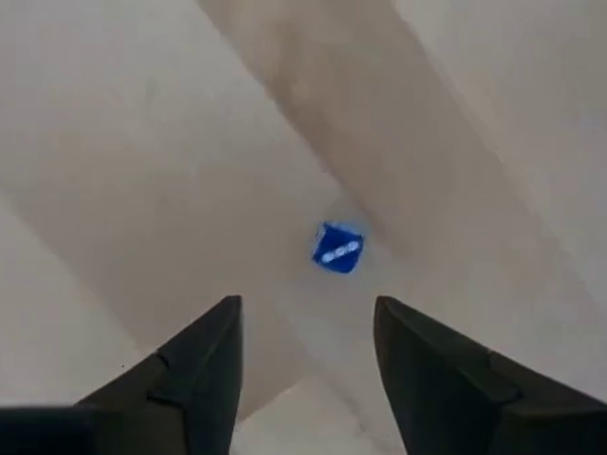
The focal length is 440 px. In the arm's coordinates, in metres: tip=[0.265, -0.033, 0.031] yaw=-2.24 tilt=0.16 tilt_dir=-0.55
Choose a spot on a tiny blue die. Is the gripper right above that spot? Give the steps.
Tiny blue die: pixel (337, 249)
Where the gripper would land: (306, 268)
Gap right in the image ≈ 0.009 m
Gap up in the image ≈ 0.007 m
Image right, in the arm's axes = (cos(yaw), sin(yaw)) = (cos(-2.24), sin(-2.24)) = (-0.620, -0.784)
Image up, in the arm's axes = (-sin(yaw), cos(yaw)) = (0.784, -0.620)
Move = gap right * image right + gap up * image up = 0.009 * (-0.620, -0.784) + 0.007 * (0.784, -0.620) = (0.000, -0.011) m
Target = tip + move = (0.265, -0.033) + (0.000, -0.011) = (0.265, -0.044) m
Distance to move = sqrt(0.000^2 + (-0.011)^2) = 0.011 m
Lined up (within 0.02 m)? 0.011 < 0.02, so yes
